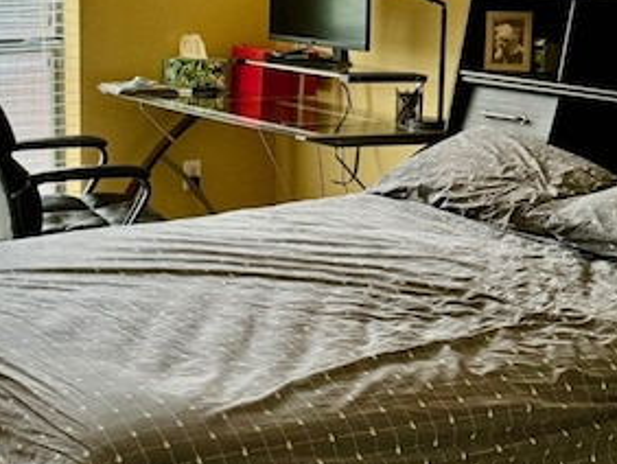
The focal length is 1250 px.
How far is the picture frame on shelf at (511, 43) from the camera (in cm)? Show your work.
Edges: (508, 11), (508, 74)
Actual span ≈ 19.8 cm
Span in the image = 74 - 11 = 63 px
Distance from the camera = focal length · actual span / span in the image = 1250 · 19.8 / 63 = 392.9 cm
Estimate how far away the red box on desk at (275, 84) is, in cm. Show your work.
Edges: (229, 85), (322, 85)
Actual span ≈ 36.8 cm
Span in the image = 322 - 229 = 93 px
Distance from the camera = focal length · actual span / span in the image = 1250 · 36.8 / 93 = 494.6 cm
